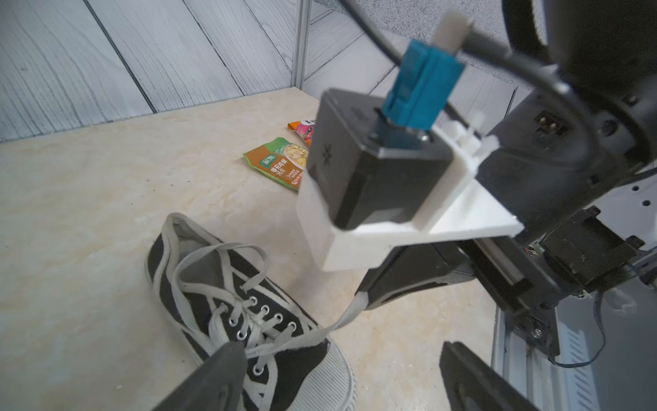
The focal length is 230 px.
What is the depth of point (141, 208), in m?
0.298
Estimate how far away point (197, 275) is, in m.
0.193
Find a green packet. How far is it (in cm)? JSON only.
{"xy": [279, 159], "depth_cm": 42.2}
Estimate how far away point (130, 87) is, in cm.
43.4
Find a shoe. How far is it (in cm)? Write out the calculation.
Location: (222, 303)
Edge pixels: (149, 281), (354, 377)
Apparent size = √((354 − 149)² + (377 − 281)²) = 226 px
Real size ≈ 20.0 cm
Depth = focal length × real size ÷ apparent size = 230 × 20.0 ÷ 226 = 20.4 cm
